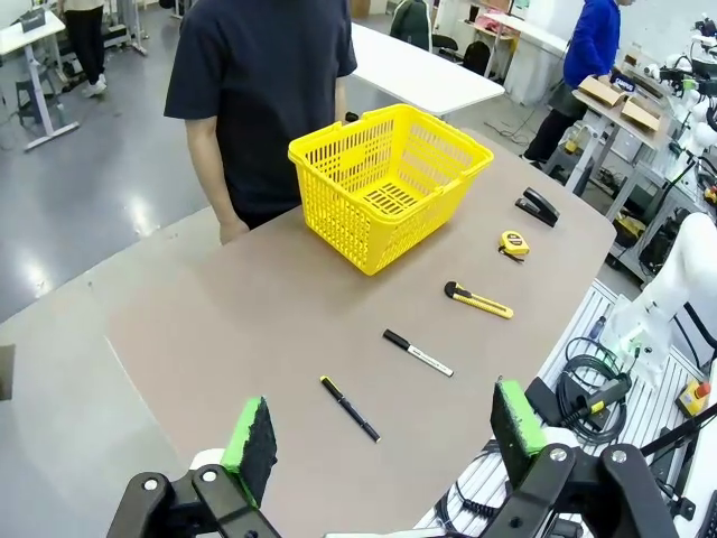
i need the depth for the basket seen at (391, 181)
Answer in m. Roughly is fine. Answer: Looking through the camera, the basket seen at (391, 181) is about 1.0 meters away.
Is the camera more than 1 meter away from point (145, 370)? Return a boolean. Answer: false
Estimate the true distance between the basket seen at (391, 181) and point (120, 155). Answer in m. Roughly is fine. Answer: The distance from the basket seen at (391, 181) to point (120, 155) is 2.3 meters.
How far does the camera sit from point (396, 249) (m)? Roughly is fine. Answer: Point (396, 249) is at a depth of 0.7 meters.
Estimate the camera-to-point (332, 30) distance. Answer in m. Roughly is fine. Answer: In camera coordinates, point (332, 30) has a depth of 0.8 meters.
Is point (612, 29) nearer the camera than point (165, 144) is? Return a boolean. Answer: true
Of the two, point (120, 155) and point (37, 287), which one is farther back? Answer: For point (120, 155) versus point (37, 287), the deeper object is point (120, 155).
